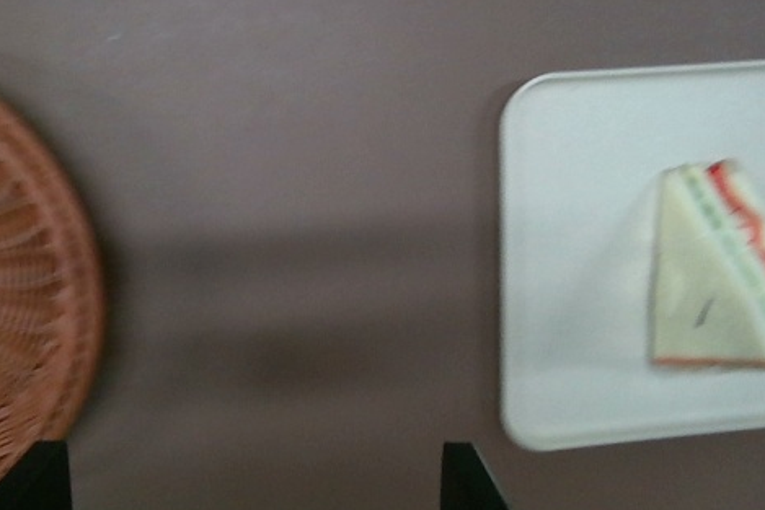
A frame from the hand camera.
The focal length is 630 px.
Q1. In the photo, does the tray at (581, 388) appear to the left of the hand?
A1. No.

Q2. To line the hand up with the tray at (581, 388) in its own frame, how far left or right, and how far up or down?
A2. Right 21.1 cm; down 9.5 cm.

